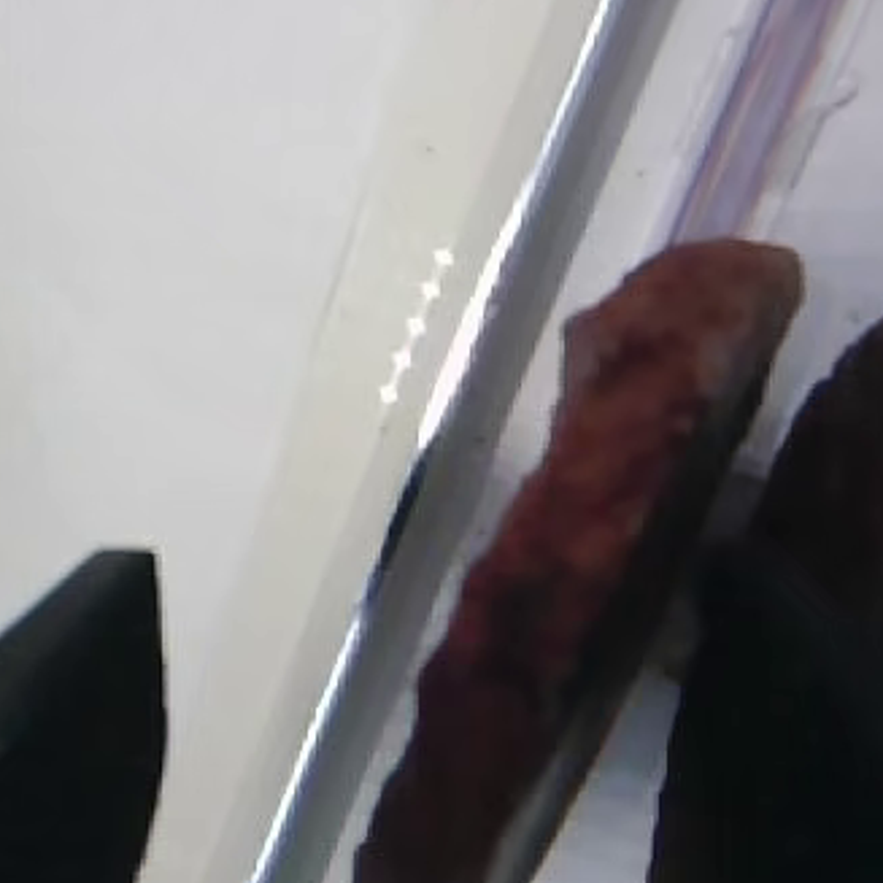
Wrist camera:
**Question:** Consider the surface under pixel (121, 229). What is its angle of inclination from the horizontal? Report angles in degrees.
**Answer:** Around 0 degrees

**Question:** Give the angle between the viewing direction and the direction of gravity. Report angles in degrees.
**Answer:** Around 9 degrees

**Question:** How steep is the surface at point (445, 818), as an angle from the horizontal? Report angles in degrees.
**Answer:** Around 27 degrees

